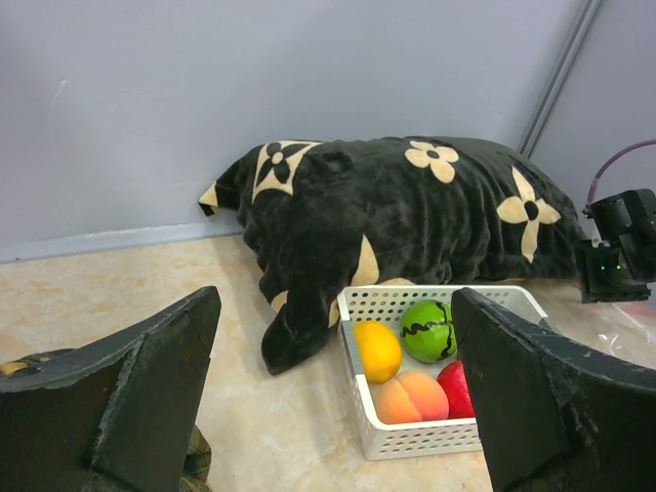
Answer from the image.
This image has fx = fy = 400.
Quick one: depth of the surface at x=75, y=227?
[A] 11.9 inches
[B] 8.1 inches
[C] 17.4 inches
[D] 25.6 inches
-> D
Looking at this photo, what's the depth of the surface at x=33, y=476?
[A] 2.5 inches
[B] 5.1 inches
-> A
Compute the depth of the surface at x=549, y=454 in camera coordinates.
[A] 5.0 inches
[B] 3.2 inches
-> B
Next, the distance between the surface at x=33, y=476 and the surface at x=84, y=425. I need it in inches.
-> 0.4 inches
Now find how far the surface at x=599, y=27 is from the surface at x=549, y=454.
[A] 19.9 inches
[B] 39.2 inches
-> B
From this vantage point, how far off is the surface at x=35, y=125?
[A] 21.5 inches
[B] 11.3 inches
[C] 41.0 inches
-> A
